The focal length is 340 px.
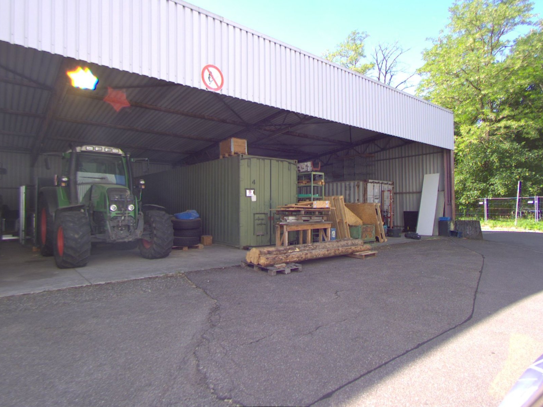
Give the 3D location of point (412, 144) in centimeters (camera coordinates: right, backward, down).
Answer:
(726, -1730, -292)

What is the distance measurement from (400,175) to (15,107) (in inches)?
674

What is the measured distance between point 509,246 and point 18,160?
72.4 feet

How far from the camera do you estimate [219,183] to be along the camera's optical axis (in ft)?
37.0

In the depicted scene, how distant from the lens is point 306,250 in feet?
25.4

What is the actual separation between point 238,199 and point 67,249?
15.6 feet

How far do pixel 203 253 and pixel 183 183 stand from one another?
15.3ft

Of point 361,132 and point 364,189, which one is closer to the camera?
point 364,189

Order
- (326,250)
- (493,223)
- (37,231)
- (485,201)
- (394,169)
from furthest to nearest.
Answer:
(485,201), (493,223), (394,169), (37,231), (326,250)

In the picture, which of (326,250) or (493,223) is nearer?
(326,250)

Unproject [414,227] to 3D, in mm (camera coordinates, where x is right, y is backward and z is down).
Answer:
(7256, -17091, 1152)

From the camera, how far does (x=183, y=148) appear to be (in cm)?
1912

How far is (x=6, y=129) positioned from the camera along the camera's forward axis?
14.1m

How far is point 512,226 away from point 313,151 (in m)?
13.7

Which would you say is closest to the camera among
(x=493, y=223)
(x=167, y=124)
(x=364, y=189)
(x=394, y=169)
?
(x=167, y=124)

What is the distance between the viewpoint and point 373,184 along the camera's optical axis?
16506 millimetres

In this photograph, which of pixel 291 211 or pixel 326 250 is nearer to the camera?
pixel 326 250

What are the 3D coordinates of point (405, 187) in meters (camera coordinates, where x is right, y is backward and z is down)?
(6.99, -17.60, -0.84)

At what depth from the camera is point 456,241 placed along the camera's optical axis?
13177mm

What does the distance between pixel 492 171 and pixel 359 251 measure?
21109 mm

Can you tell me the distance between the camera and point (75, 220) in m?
7.22

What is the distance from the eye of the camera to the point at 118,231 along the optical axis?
7.85 metres

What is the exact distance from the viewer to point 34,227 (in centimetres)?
1005
